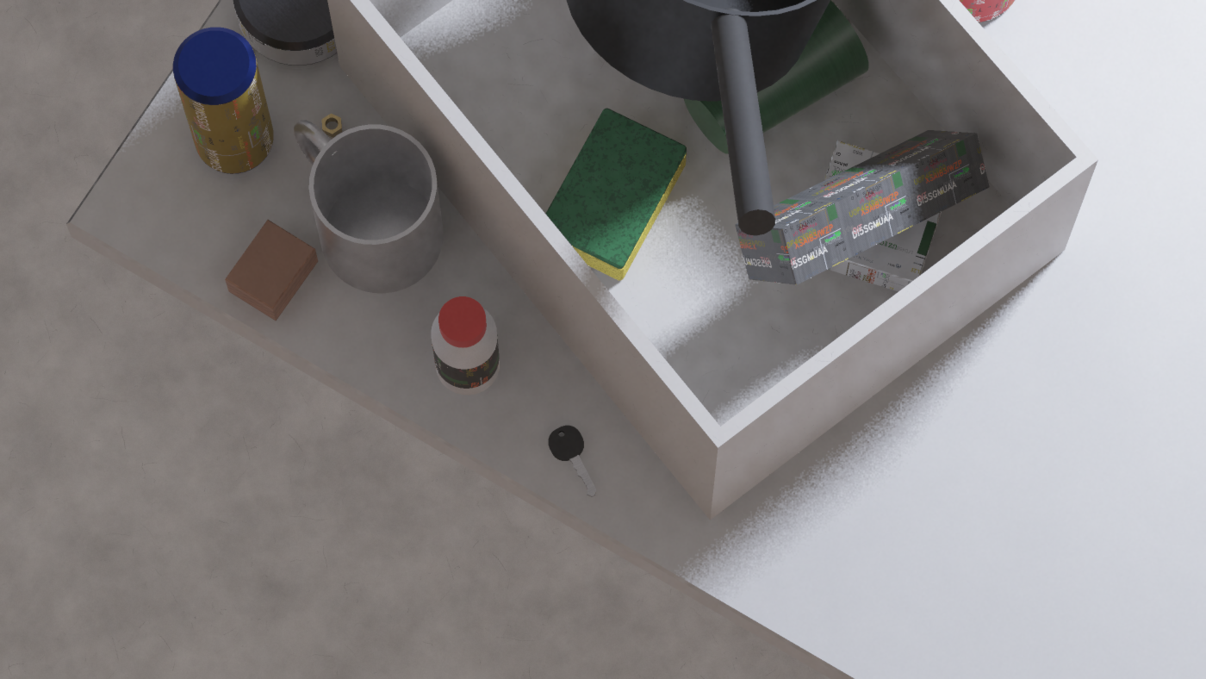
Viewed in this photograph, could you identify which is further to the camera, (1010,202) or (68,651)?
(68,651)

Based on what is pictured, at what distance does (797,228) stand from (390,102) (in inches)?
11.74

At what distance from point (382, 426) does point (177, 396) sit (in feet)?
0.59

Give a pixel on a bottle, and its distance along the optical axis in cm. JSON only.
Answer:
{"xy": [465, 346], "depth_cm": 227.4}

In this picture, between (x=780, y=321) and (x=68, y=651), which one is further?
(x=68, y=651)

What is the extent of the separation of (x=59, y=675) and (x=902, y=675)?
1.02 metres

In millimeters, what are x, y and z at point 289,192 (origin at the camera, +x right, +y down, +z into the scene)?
(-208, -98, 2396)

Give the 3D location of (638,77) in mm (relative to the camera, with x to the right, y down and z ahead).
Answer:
(23, -165, 2269)

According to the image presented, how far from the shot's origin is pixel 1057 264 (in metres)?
2.38

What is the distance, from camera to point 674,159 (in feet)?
7.77

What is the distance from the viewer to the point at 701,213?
2.39 meters

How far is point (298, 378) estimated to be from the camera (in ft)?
10.37

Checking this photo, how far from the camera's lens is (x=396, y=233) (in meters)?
2.38

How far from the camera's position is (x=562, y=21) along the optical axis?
2.43 meters

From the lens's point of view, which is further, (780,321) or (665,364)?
(780,321)

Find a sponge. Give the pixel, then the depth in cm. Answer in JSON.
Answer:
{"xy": [616, 191], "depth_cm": 236.1}

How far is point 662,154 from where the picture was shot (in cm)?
236.8

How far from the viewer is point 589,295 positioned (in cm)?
220.4

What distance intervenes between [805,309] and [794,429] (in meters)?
0.12
